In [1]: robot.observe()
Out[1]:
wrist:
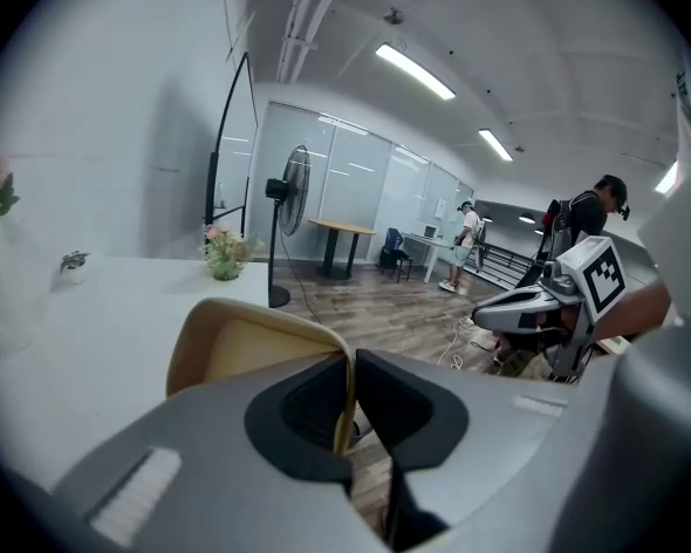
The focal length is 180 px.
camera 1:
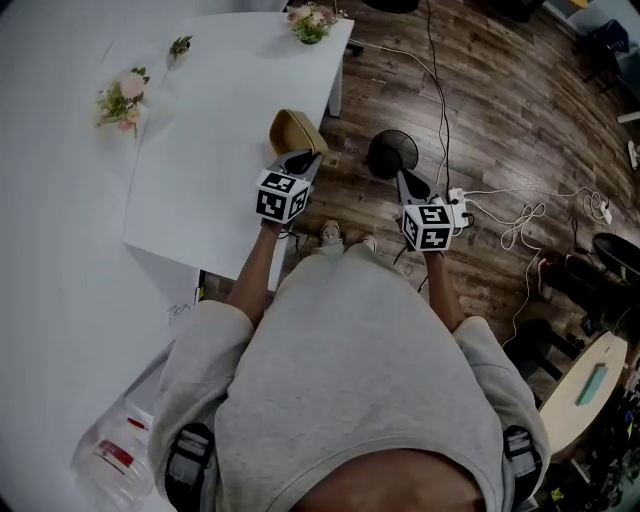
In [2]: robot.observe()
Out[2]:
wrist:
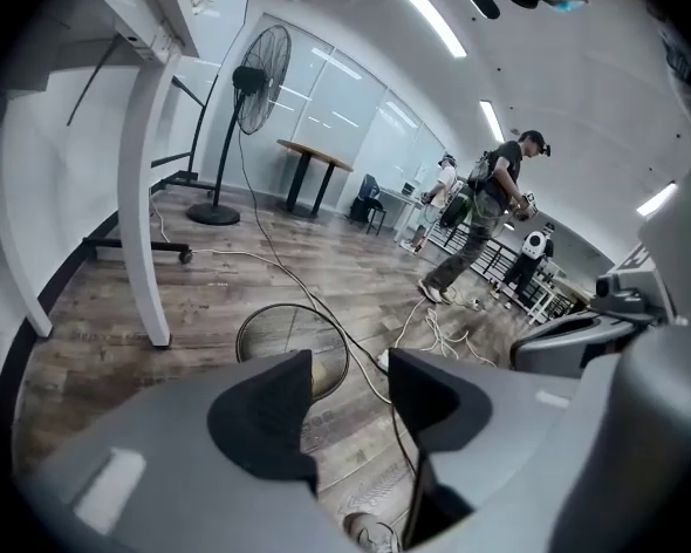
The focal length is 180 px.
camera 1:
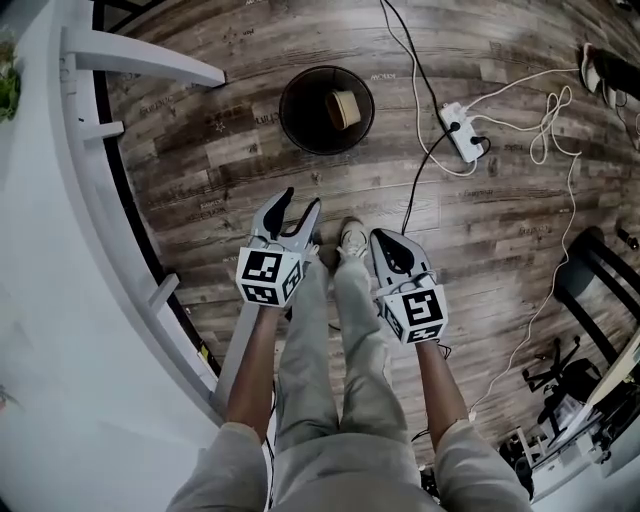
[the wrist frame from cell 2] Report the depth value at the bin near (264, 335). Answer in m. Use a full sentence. As far as I can tell, the bin near (264, 335) is 0.46 m from the camera.
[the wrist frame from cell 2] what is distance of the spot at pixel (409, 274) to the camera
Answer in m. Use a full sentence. As far as I can tell, the spot at pixel (409, 274) is 1.80 m from the camera.
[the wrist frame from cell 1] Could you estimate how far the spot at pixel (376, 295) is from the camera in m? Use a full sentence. From where the picture was taken, the spot at pixel (376, 295) is about 2.25 m away.
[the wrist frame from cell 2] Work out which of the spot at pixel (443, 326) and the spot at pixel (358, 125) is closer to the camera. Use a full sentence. Measured from the camera, the closer of the spot at pixel (443, 326) and the spot at pixel (358, 125) is the spot at pixel (443, 326).
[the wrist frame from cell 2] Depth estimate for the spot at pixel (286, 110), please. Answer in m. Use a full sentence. The spot at pixel (286, 110) sits 1.73 m from the camera.
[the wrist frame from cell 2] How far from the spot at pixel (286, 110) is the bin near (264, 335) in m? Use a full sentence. Taking depth into account, the bin near (264, 335) and the spot at pixel (286, 110) are 2.74 m apart.
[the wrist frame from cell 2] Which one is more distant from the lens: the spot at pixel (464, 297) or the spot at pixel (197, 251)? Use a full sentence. Of the spot at pixel (464, 297) and the spot at pixel (197, 251), the one with the larger depth is the spot at pixel (464, 297).
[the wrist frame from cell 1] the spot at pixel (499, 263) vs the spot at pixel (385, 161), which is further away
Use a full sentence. Of the pair the spot at pixel (499, 263) and the spot at pixel (385, 161), the one farther out is the spot at pixel (499, 263).
